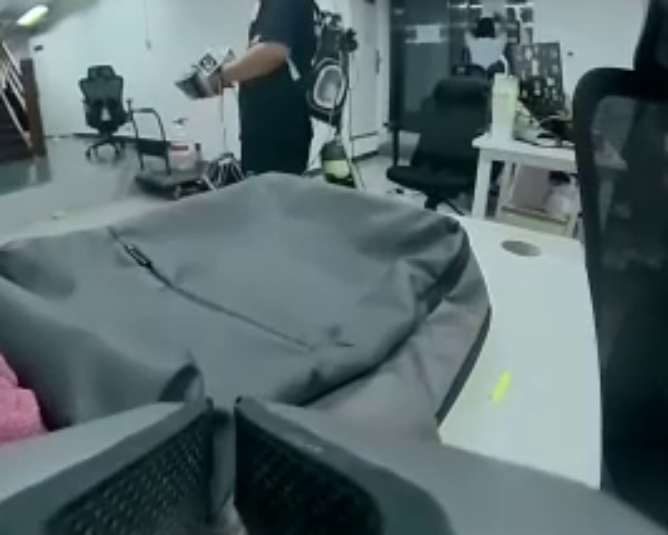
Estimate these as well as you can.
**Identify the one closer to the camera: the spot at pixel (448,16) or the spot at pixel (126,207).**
The spot at pixel (126,207).

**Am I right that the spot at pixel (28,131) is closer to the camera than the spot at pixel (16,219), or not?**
No.

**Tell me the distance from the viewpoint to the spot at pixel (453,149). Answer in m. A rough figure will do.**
2.5 m.

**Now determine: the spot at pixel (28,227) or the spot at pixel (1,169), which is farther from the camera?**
The spot at pixel (1,169).

